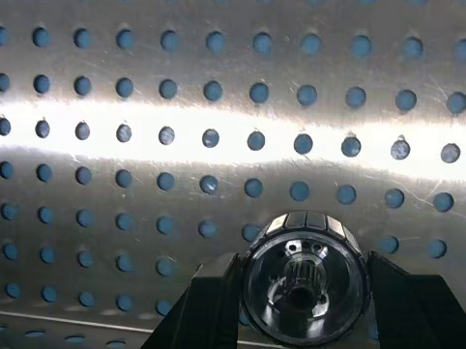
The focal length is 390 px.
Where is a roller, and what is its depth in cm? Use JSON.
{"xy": [299, 276], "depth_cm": 9.8}
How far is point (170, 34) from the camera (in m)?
0.13
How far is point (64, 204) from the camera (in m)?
0.14
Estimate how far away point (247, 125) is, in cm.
13.3
